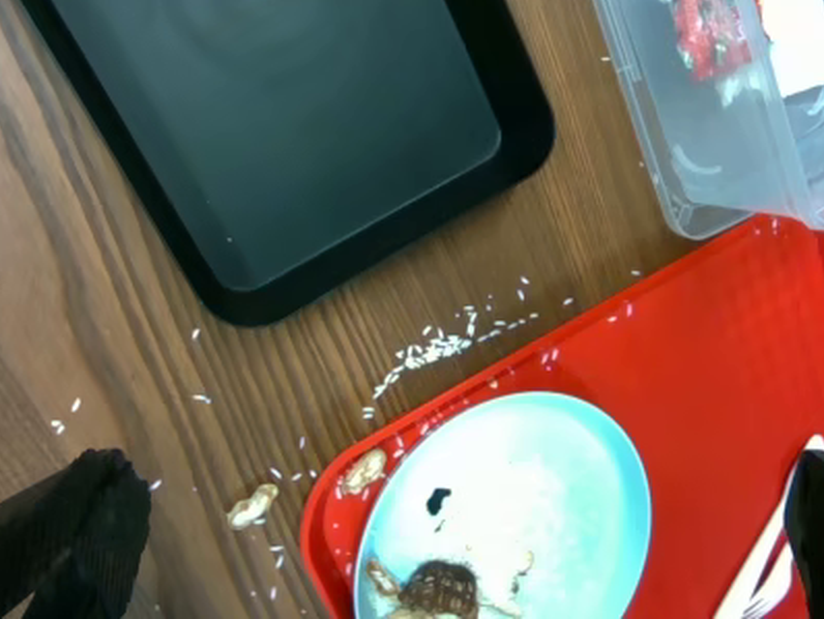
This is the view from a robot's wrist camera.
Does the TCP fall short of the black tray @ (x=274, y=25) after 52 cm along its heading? nope
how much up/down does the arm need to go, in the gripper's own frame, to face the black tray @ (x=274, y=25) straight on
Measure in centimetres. up: 3
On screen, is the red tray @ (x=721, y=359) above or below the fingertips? above
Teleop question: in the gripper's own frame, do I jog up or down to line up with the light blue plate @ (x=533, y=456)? down
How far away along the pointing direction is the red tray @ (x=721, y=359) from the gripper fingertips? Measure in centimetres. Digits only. 30
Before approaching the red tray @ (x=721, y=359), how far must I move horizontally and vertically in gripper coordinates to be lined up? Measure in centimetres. right: 17; down: 19
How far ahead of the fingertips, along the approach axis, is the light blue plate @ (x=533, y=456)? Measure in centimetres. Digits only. 22
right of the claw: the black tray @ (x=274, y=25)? nope
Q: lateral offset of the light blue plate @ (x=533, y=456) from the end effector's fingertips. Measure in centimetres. right: 4
